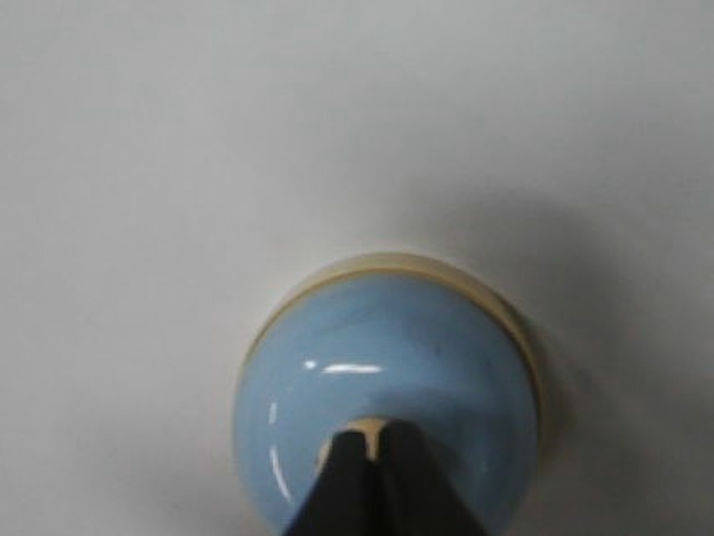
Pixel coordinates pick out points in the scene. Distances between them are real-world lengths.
As the crow flies, the spot at (611,390) to the spot at (189,219) is 4 in.
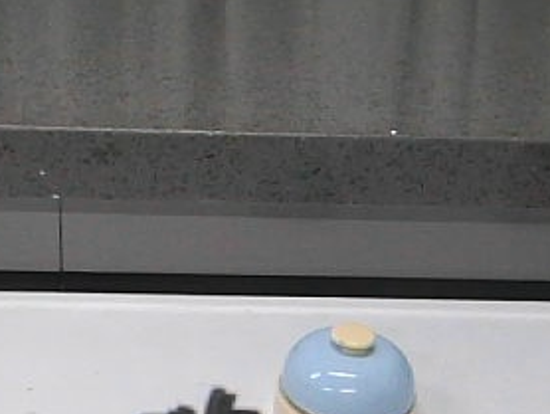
As the crow flies, the spot at (161,90) to the spot at (446,167) is 7 in.
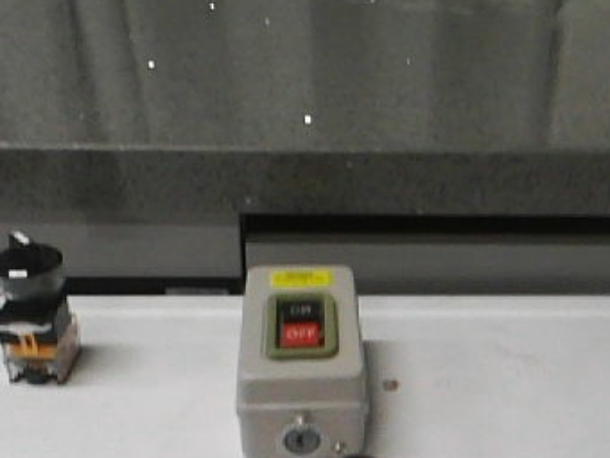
As the crow flies, the spot at (119,415) to the spot at (336,92) is 10 in.
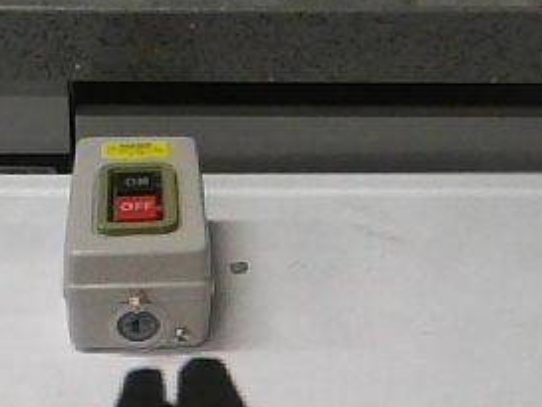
As the crow flies, the spot at (509,334) to the spot at (469,354) is 1 in.
